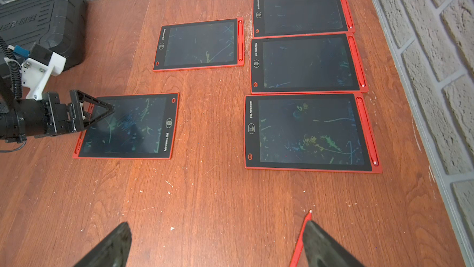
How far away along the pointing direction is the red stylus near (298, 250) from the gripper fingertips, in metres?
0.107

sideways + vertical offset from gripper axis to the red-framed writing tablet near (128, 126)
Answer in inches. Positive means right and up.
-7.7, -3.0

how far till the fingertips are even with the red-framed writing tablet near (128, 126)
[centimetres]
28.2

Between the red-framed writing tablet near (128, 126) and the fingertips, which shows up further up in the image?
the red-framed writing tablet near (128, 126)

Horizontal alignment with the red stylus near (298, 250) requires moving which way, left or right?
right

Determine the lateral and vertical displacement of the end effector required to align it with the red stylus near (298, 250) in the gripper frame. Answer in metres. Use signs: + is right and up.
0.119, -0.186

